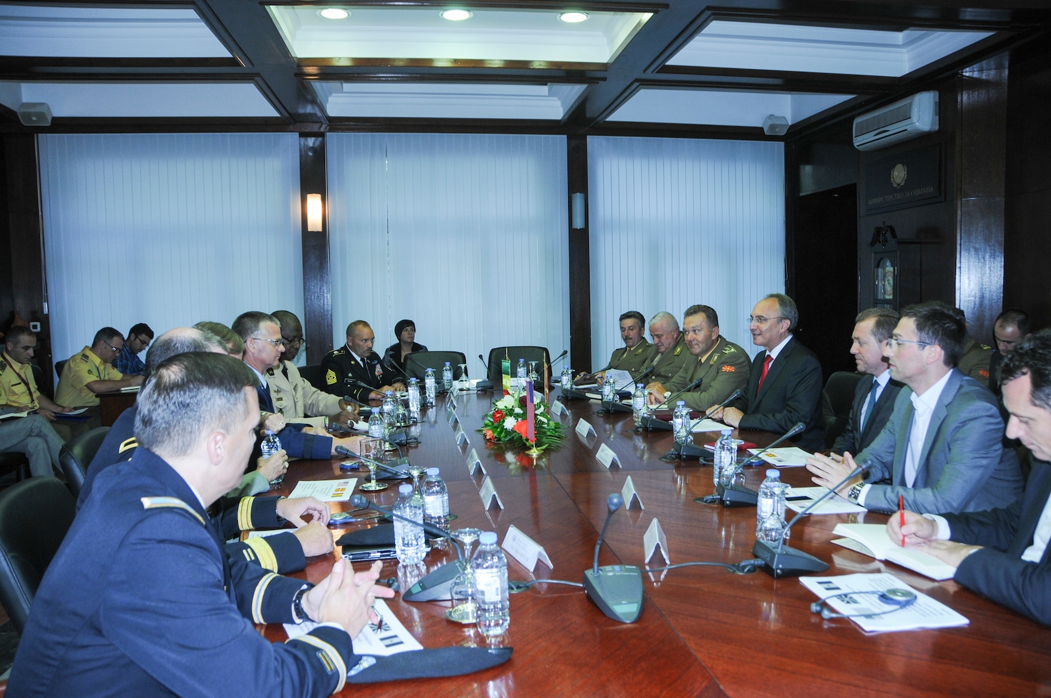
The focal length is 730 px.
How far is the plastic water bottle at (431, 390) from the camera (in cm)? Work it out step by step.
Opposite edges: (429, 367), (432, 407)
Real size ~ 28.0 cm
Size in pixels = sqrt((432 - 429)**2 + (407 - 367)**2) = 40 px
Depth = focal length * real size / size in pixels = 730 * 28.0 / 40 = 511.0 cm
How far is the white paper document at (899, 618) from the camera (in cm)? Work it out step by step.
Opposite edges: (799, 578), (968, 623)
Real size ~ 37.1 cm
Size in pixels = sqrt((968 - 799)**2 + (623 - 578)**2) = 175 px
Depth = focal length * real size / size in pixels = 730 * 37.1 / 175 = 154.8 cm
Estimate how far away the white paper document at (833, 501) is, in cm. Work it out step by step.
Opposite edges: (785, 491), (867, 511)
Real size ~ 26.2 cm
Size in pixels = sqrt((867 - 785)**2 + (511 - 491)**2) = 84 px
Depth = focal length * real size / size in pixels = 730 * 26.2 / 84 = 227.7 cm
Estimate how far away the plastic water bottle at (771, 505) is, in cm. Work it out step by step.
Opposite edges: (776, 469), (767, 540)
Real size ~ 19.7 cm
Size in pixels = sqrt((776 - 767)**2 + (540 - 469)**2) = 72 px
Depth = focal length * real size / size in pixels = 730 * 19.7 / 72 = 199.7 cm
